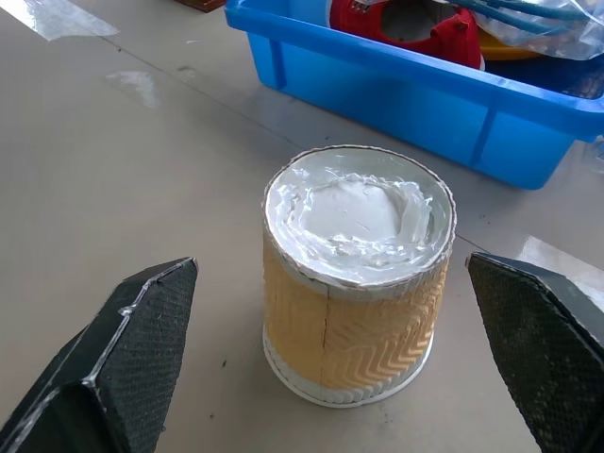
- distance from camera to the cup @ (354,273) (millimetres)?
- around 102 mm
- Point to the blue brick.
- no blue brick in this image
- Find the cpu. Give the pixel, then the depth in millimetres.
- cpu not visible
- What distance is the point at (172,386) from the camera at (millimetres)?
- around 80 mm
